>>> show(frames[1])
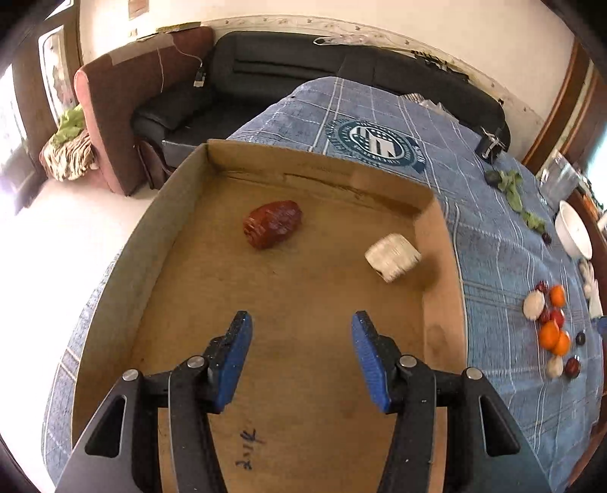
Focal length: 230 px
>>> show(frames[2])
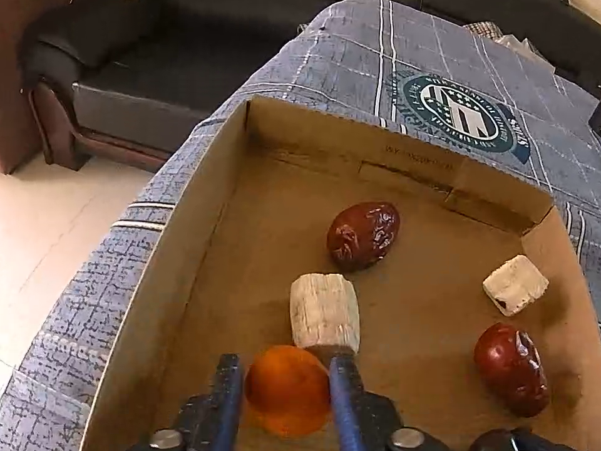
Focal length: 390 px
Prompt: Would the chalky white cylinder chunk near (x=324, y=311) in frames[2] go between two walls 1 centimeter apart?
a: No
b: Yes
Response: a

